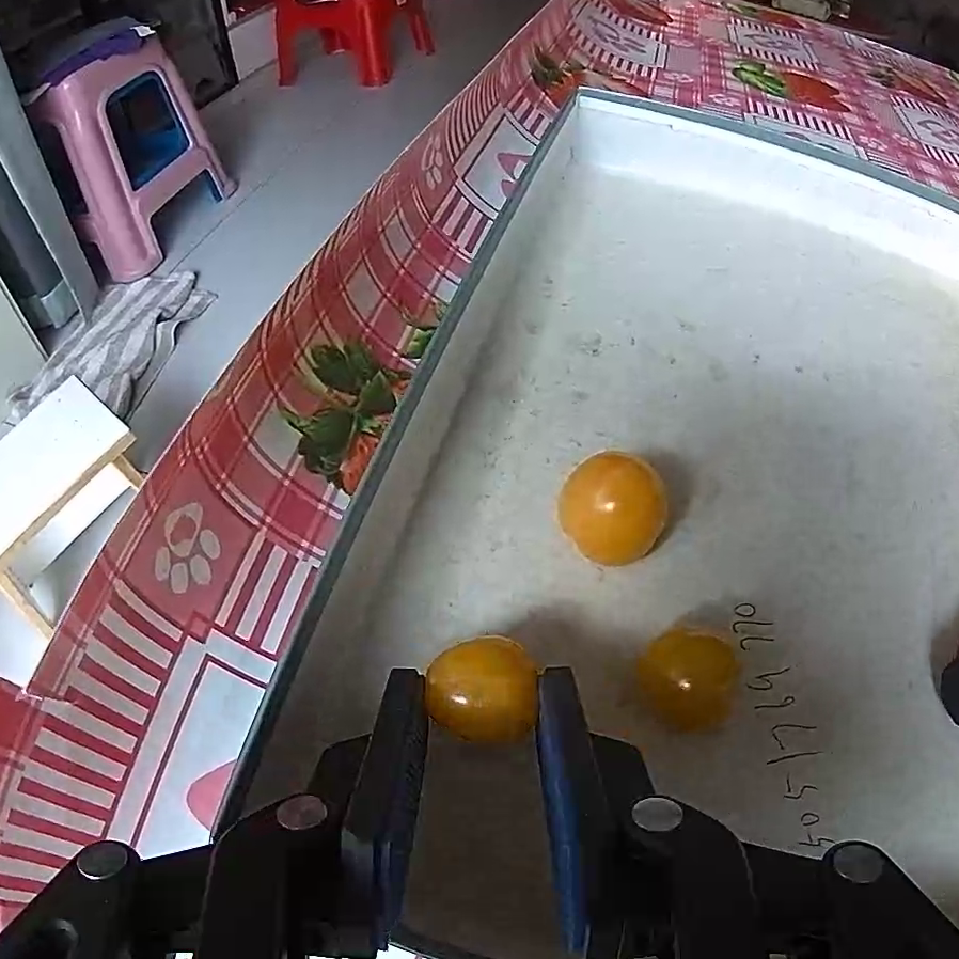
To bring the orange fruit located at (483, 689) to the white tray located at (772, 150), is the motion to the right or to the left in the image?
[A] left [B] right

B

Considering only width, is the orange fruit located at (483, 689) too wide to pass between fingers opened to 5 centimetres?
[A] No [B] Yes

A

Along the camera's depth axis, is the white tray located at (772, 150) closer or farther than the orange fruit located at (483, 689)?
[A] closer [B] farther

B

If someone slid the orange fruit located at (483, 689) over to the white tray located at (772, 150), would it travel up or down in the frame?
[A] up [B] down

A

